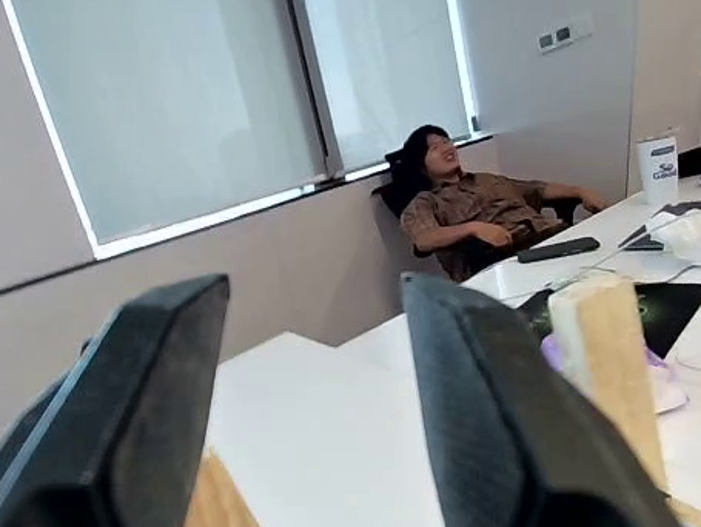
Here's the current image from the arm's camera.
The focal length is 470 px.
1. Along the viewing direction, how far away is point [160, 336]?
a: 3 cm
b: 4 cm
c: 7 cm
c
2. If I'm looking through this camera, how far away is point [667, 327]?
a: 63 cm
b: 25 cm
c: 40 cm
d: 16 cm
a
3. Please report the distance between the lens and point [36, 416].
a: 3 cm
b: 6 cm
b
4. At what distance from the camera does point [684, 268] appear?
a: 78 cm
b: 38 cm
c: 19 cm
a
